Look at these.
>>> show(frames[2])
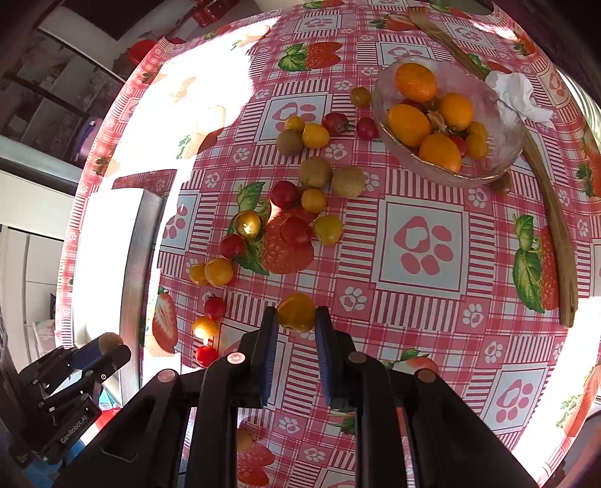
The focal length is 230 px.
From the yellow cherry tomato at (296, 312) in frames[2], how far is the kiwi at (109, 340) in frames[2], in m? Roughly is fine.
about 0.17 meters
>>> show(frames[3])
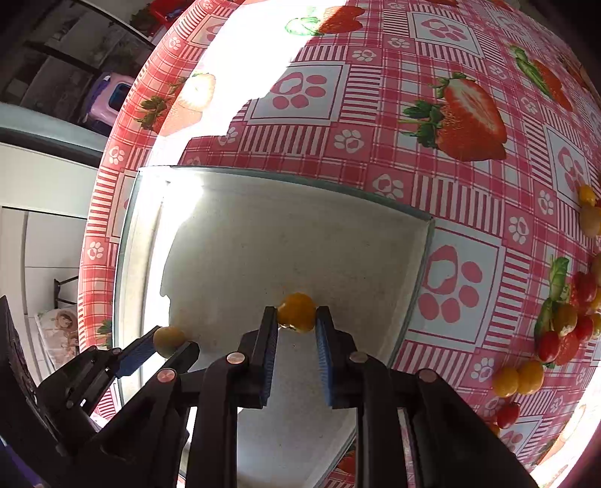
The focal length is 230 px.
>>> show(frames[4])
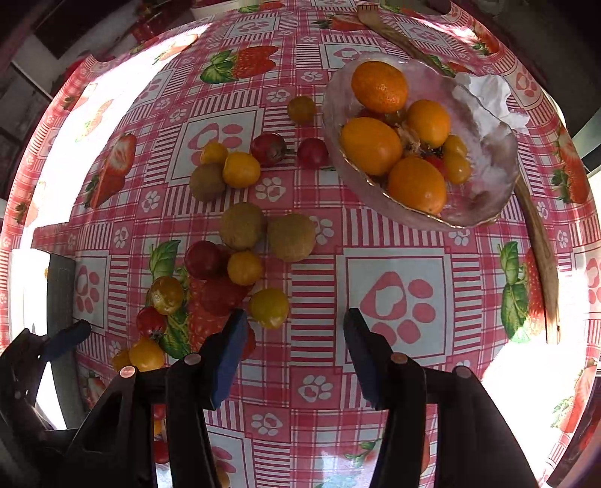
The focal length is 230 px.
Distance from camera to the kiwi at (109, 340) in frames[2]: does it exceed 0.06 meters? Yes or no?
yes
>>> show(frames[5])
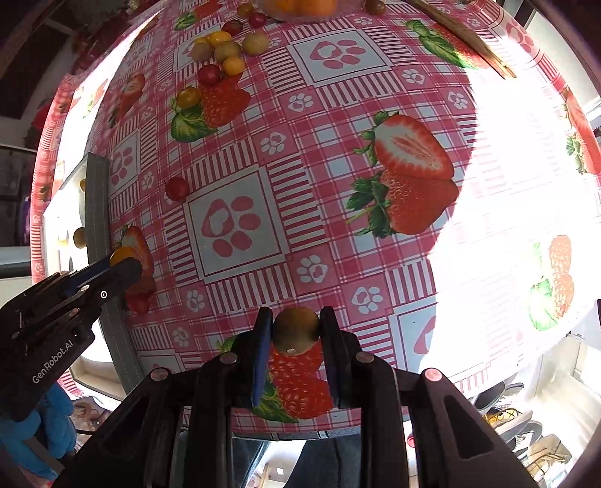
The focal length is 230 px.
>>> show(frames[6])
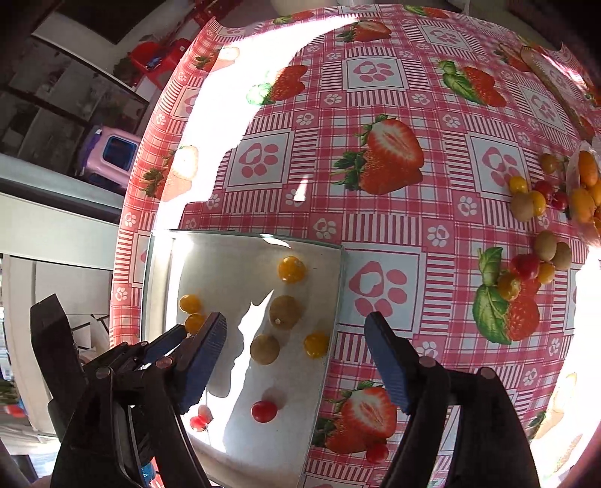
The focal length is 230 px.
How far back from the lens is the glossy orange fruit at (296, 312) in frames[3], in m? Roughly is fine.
about 0.12 meters
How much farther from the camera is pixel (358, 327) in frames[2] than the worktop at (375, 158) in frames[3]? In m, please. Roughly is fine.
0.03 meters
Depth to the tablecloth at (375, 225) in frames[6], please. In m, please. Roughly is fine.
about 0.18 meters
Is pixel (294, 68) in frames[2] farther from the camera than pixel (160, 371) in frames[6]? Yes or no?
yes
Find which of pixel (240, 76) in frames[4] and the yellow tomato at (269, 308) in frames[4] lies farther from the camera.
pixel (240, 76) in frames[4]
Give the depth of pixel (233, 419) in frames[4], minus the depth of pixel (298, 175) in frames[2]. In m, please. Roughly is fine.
-0.08 meters
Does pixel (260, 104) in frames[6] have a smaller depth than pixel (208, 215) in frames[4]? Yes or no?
no
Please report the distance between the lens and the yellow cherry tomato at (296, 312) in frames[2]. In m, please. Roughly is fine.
about 0.12 meters
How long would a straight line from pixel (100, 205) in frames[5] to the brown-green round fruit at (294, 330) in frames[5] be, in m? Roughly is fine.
about 0.25 meters
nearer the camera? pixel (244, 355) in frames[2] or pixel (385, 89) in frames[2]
pixel (244, 355) in frames[2]
